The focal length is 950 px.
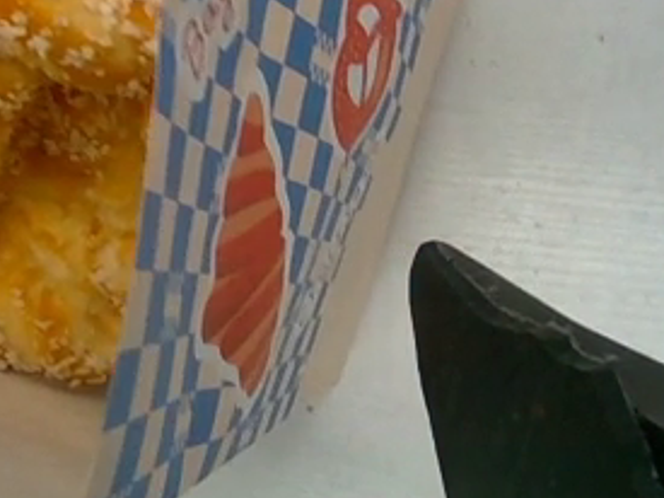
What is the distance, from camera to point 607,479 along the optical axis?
87 millimetres

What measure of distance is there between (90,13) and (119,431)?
8.7 cm

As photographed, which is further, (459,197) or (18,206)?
(459,197)

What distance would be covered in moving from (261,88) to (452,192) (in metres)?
0.216

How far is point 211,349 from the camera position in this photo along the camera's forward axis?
7.73 inches

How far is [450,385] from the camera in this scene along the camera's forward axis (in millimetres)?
135

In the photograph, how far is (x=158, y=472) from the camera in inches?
7.15

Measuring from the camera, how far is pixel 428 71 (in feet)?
1.233

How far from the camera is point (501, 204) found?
0.402 m

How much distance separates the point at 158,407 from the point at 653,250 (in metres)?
0.273

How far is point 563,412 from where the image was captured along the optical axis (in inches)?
3.80

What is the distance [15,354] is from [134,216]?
45mm

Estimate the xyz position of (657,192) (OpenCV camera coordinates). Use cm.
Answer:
(12.7, -2.3, 39.3)

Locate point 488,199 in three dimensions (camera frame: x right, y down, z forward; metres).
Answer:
(0.064, -0.021, 0.403)

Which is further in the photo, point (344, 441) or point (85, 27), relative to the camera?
point (344, 441)

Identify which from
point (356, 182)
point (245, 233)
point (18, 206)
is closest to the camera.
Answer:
point (245, 233)

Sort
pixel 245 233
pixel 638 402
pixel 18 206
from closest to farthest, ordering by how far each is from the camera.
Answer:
pixel 638 402, pixel 245 233, pixel 18 206

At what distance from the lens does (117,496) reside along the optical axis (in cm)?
16.4

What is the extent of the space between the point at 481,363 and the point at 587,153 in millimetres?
295

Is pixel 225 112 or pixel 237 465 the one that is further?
pixel 237 465

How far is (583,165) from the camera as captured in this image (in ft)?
1.307

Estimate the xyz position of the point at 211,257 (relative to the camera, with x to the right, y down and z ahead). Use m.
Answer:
(-0.024, 0.002, 0.185)

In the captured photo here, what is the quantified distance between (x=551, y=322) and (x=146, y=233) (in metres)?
0.060
